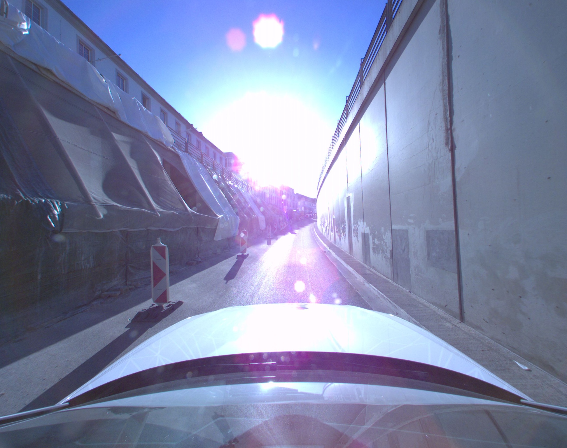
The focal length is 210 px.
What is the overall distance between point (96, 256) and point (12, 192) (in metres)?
1.69

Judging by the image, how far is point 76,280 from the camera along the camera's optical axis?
13.2 ft

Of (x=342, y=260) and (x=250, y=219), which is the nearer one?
(x=342, y=260)

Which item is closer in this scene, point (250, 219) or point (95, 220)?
point (95, 220)

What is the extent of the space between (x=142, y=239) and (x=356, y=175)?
696 cm

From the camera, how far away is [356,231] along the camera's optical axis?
26.2 feet

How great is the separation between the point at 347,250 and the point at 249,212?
1104 cm

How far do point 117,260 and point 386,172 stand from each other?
6.68 metres

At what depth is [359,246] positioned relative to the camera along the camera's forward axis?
7538mm

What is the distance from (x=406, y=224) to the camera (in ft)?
14.1

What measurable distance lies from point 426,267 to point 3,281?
6498 millimetres

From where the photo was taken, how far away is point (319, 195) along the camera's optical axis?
2404 centimetres

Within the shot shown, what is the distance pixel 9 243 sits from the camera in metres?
2.98

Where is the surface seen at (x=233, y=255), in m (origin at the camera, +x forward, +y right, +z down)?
(10.00, -2.54, 1.54)

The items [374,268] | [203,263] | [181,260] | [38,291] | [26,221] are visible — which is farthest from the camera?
[203,263]

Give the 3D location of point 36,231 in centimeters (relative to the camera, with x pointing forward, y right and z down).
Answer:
(325, -385, 13)

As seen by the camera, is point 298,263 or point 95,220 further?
point 298,263

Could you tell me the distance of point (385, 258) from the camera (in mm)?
5380

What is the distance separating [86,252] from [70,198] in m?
1.05

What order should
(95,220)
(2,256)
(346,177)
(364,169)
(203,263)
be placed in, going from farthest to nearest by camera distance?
(346,177) → (203,263) → (364,169) → (95,220) → (2,256)

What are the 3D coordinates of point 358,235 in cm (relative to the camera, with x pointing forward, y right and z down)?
(766, 257, 47)

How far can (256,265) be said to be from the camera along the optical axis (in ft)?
25.0

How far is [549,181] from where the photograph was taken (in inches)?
73.9
